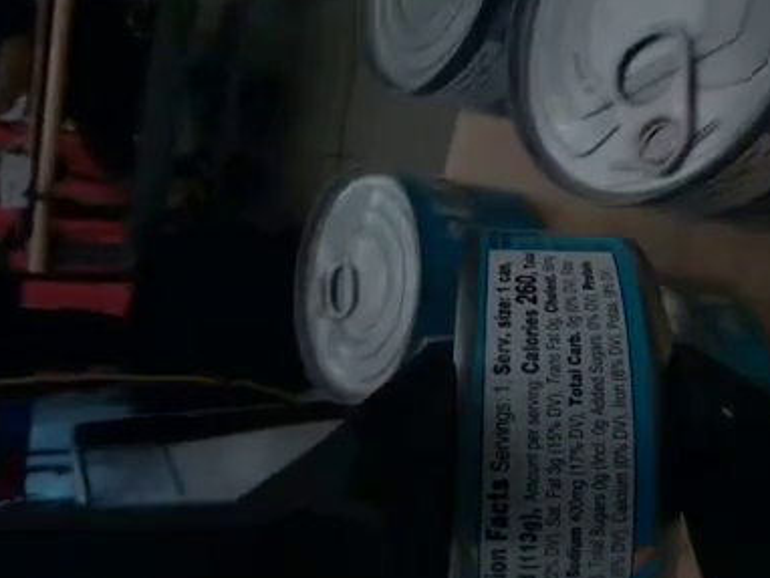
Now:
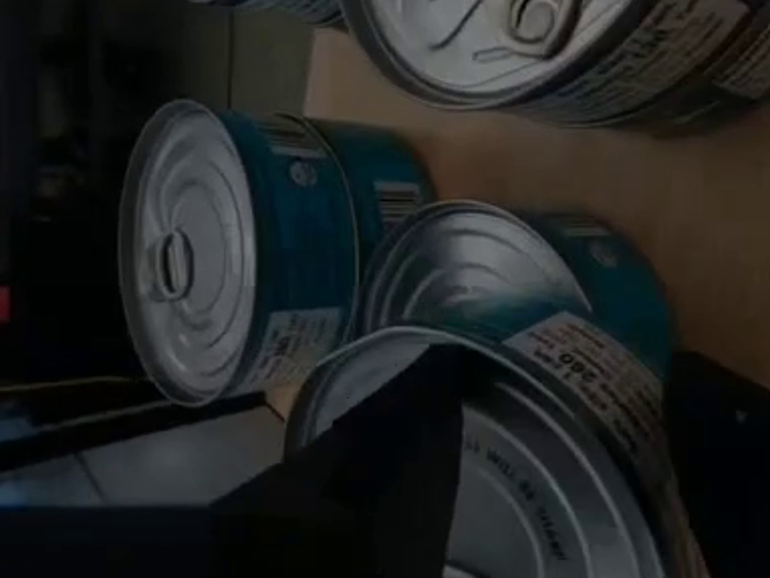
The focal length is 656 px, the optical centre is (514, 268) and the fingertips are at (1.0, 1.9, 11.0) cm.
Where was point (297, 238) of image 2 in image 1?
[447, 279]
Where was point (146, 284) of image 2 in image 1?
[314, 305]
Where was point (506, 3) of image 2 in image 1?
[638, 133]
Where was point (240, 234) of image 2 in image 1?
[403, 273]
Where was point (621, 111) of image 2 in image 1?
[717, 214]
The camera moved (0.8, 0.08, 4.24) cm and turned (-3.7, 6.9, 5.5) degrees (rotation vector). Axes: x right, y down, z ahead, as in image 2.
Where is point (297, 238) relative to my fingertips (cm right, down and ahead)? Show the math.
In image 1: (447, 279)
Lens distortion: small
Without the rotation = (447, 279) rotated by (3.7, -6.9, -5.5) degrees = (365, 247)
Parallax in x = 365 - 297 = 68 px
Pixels from centre = 365 - 514 = -149 px
Depth = (focal length · move right - pixels from centre · move ahead) / parallax = (656 · 0.8 - (-149) · 4.24) / 68 = (524.8 - (-631.76)) / 68 = 1156.56 / 68 = 17.0 cm
Right of the camera = (x - centre x) · depth / focal length = (297 - 514) · 17.0 / 656 = -5.6 cm
Down from the camera = (y - centre y) · depth / focal length = (238 - 268) · 17.0 / 656 = -0.8 cm
From the fingertips = (right, down, depth) - fingertips = (-5.6, -0.8, 17.0) - (1.0, 1.9, 11.0) = (-6.6, -2.7, 6.0) cm
Between the fingers? no
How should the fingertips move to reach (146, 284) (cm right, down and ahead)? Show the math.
In image 1: (314, 305)
Lens distortion: small
Without the rotation = (314, 305) rotated by (3.7, -6.9, -5.5) degrees = (227, 287)
Parallax in x = 227 - 146 = 81 px
Pixels from centre = 227 - 514 = -287 px
Depth = (focal length · move right - pixels from centre · move ahead) / parallax = (656 · 0.8 - (-287) · 4.24) / 81 = (524.8 - (-1216.88)) / 81 = 1741.68 / 81 = 21.5 cm
Right of the camera = (x - centre x) · depth / focal length = (146 - 514) · 21.5 / 656 = -12.1 cm
Down from the camera = (y - centre y) · depth / focal length = (284 - 268) · 21.5 / 656 = 0.5 cm
From the fingertips = (right, down, depth) - fingertips = (-12.1, 0.5, 21.5) - (1.0, 1.9, 11.0) = (-13.1, -1.4, 10.5) cm
Between the fingers? no
